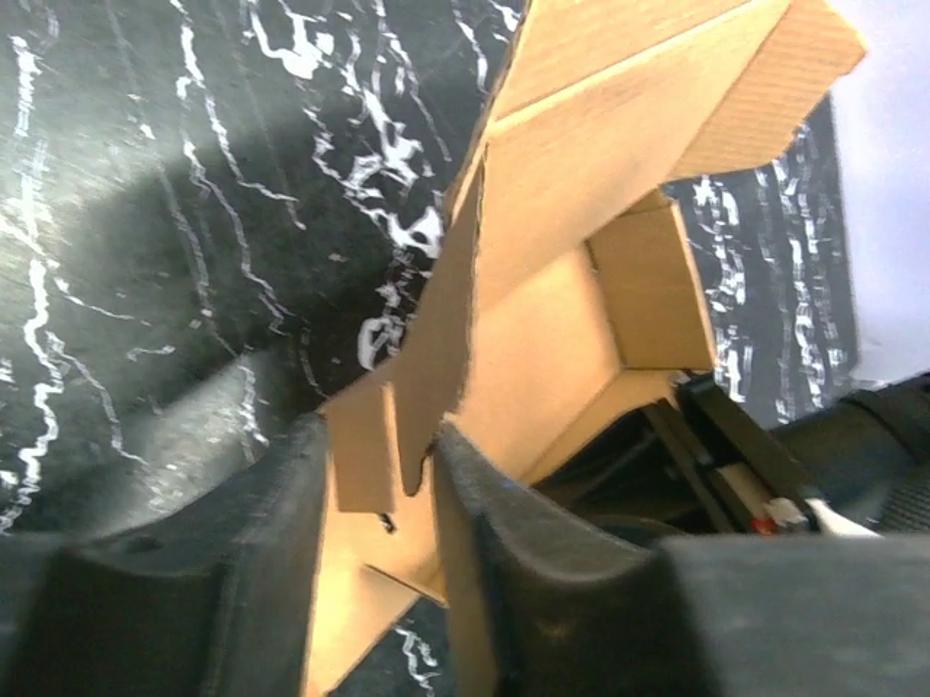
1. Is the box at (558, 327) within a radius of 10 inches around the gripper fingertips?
yes
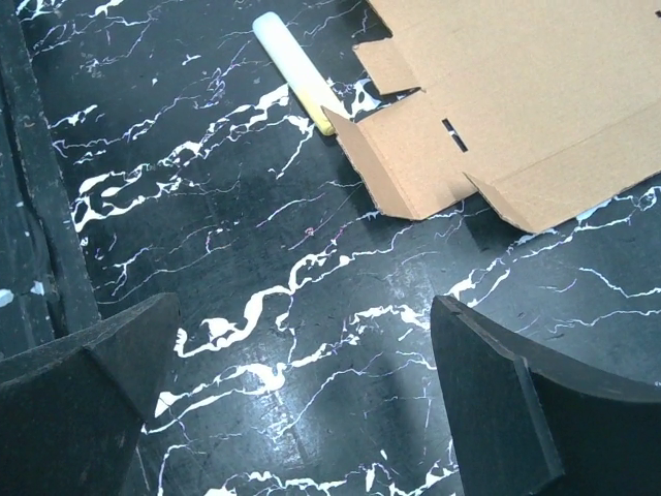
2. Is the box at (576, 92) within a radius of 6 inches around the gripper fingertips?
no
